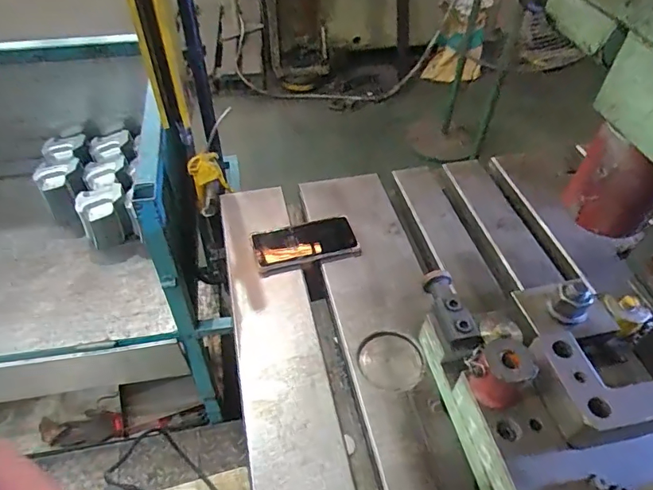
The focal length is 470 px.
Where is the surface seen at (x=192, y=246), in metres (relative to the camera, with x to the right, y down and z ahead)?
(-0.308, 0.003, 1.064)

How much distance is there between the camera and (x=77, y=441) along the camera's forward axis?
131.9 centimetres

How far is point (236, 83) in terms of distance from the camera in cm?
266.5

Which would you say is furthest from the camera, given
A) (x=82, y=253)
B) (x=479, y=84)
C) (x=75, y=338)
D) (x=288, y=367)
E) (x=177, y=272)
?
(x=479, y=84)

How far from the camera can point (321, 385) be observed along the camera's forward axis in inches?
23.67

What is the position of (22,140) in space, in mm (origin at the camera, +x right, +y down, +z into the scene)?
(-869, -299, 1307)

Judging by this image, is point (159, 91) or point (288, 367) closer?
point (288, 367)

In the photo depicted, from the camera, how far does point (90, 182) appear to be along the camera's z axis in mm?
1178

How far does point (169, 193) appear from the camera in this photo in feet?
3.225

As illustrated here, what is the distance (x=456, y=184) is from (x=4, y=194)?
1.180 m

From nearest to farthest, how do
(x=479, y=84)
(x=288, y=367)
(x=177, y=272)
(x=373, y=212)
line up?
1. (x=288, y=367)
2. (x=373, y=212)
3. (x=177, y=272)
4. (x=479, y=84)

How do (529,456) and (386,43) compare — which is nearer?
(529,456)

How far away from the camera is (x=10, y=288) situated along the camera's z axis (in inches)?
43.65

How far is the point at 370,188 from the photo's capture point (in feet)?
2.681

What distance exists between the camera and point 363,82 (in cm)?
279.7

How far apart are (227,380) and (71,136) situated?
87.3 centimetres

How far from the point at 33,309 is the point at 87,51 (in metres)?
0.634

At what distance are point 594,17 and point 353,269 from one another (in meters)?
0.486

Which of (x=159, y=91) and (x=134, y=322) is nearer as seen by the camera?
(x=159, y=91)

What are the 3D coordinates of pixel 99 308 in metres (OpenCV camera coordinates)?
(-0.524, 0.146, 1.061)

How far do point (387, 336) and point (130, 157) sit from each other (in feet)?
3.261

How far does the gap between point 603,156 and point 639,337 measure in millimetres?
415

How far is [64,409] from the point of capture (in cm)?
137.6
